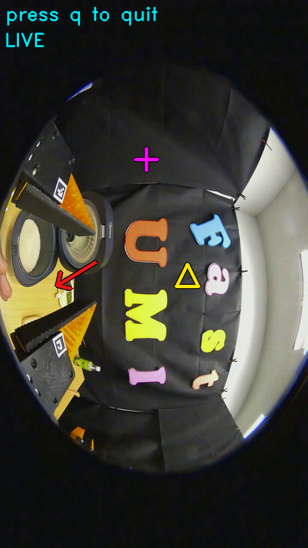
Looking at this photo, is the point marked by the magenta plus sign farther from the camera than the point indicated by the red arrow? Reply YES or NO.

YES

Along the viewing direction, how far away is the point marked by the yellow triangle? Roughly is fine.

0.89 m

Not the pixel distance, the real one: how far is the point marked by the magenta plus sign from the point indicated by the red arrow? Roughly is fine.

0.92 m

